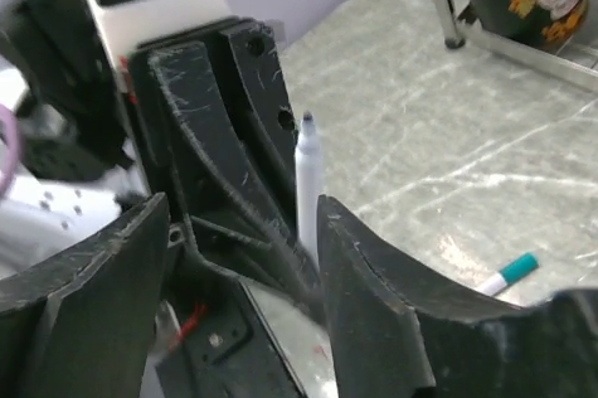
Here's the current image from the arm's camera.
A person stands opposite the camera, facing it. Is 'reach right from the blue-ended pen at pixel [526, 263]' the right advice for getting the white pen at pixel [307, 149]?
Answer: Yes.
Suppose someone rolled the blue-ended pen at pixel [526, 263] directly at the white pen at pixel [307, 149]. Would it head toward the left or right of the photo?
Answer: Left.
